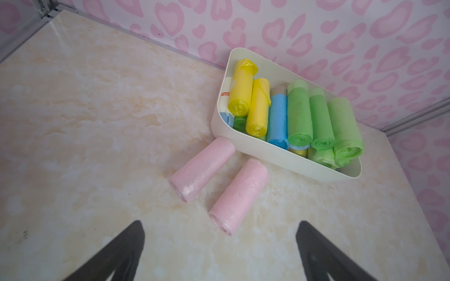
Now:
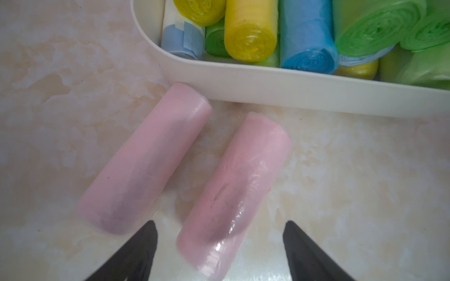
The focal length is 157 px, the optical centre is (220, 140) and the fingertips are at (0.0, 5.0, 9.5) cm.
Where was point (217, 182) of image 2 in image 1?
[235, 185]
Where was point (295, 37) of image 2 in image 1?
[273, 132]
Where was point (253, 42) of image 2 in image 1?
[257, 130]
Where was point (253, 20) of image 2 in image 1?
[260, 123]
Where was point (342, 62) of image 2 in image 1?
[291, 146]
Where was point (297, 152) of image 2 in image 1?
[270, 187]
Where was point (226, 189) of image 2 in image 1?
[239, 189]
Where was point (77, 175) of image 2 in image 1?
[156, 169]
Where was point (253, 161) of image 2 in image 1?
[252, 179]
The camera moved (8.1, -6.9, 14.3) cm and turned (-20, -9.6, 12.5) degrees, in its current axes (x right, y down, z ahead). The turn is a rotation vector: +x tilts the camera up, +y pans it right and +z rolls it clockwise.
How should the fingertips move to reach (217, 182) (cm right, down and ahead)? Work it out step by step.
Match in image 1: (235, 185)
Lens distortion: small
With the camera's turn undone = (235, 185) rotated by (20, 9.6, -12.5) degrees = (265, 123)
Shift in y = 123 - 182 = -59 px
Pixels from centre = 123 - 140 = -17 px
Depth = (focal length * move down - pixels from centre * move ahead) / shift = (157 * (-6.9) - (-17) * 14.3) / (-59) = (-1083.3 - (-243.1)) / (-59) = -840.2 / (-59) = 14.2 cm
Right of the camera: about -0.2 cm
Down from the camera: about 3.6 cm
Offset = (right, down, depth) - fingertips = (-0.2, 3.6, 14.2) - (0.0, 5.0, 9.5) = (-0.2, -1.4, 4.7) cm
Between the fingers? no
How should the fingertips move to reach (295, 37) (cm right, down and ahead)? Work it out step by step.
Match in image 1: (273, 132)
Lens distortion: small, but non-square pixels can throw off triangulation
Depth by eye: about 12.5 cm
Right of the camera: about 6.0 cm
Down from the camera: about -7.7 cm
Offset = (right, down, depth) - fingertips = (6.0, -7.7, 12.5) - (0.0, 5.0, 9.5) = (6.0, -12.7, 3.0) cm
Between the fingers? no
